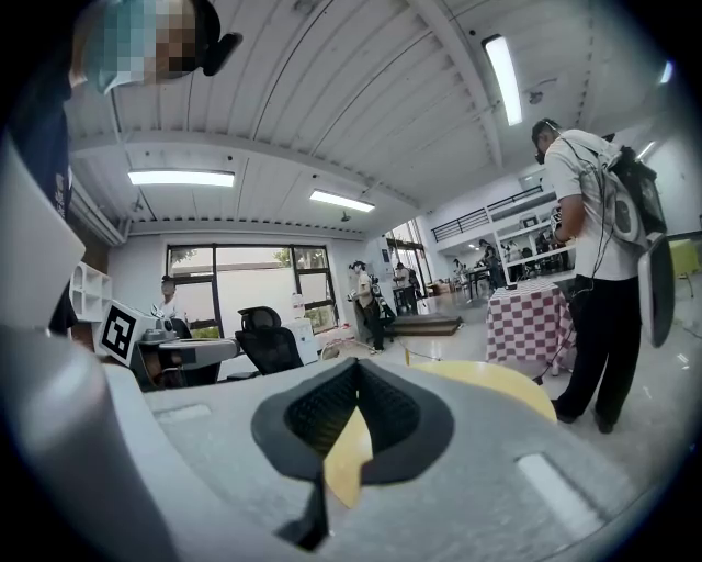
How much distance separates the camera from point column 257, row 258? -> Around 11.8 ft.
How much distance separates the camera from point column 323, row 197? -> Around 7.5 ft.
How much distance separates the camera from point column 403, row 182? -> Around 9.6 ft.
